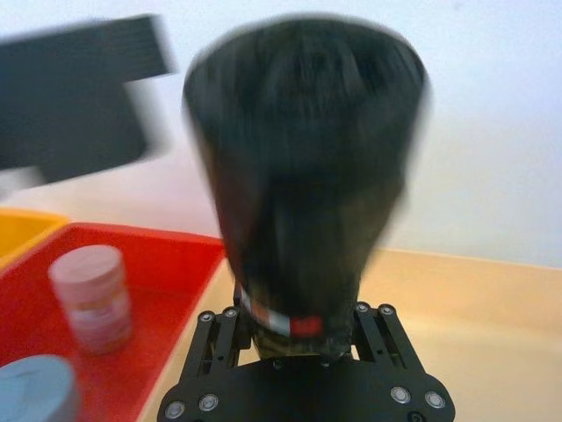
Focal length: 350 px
Between the pink-lidded jar and the adjoining yellow bin, the one more in the foreground is the pink-lidded jar.
The actual length of the pink-lidded jar is close to 3.6 in.
